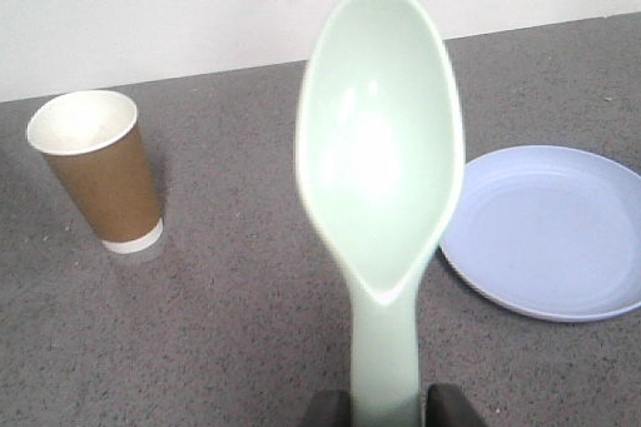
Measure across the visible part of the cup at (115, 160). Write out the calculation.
Physical span ≈ 7.7 cm
Endpoints: (70, 194), (142, 142)
Span in pixels = √((142 - 70)² + (194 - 142)²) = 89 px
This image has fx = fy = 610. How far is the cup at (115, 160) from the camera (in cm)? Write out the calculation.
Depth = focal length · physical span / span in pixels = 610 · 7.7 / 89 = 52.8 cm
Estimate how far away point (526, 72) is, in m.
0.798
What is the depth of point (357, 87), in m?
0.147
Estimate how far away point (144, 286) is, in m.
0.566
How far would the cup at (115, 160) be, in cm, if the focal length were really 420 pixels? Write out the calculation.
Depth = focal length · physical span / span in pixels = 420 · 7.7 / 89 = 36.3 cm
